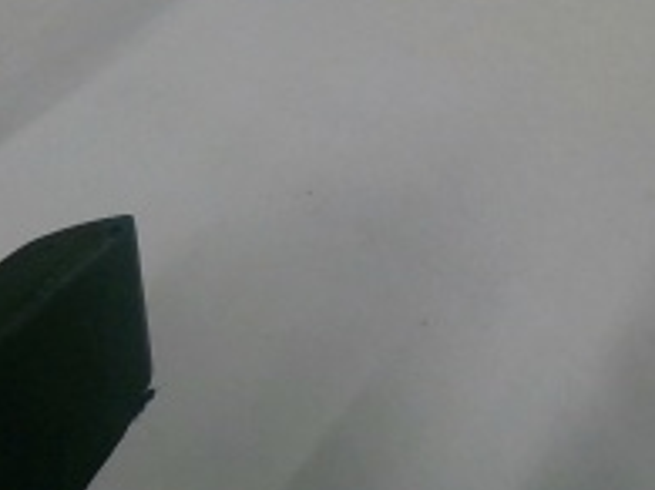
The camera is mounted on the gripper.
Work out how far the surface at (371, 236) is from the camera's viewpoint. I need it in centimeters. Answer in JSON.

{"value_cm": 15.9}

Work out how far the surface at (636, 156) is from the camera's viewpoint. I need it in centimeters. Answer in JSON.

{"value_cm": 16.7}

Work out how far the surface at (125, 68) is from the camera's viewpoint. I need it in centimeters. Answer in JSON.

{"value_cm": 18.8}

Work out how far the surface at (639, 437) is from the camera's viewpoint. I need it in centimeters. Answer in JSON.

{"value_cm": 13.2}

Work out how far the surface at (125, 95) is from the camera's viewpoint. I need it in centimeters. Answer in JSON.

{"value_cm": 18.3}

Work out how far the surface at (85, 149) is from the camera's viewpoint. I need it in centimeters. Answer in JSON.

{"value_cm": 17.5}

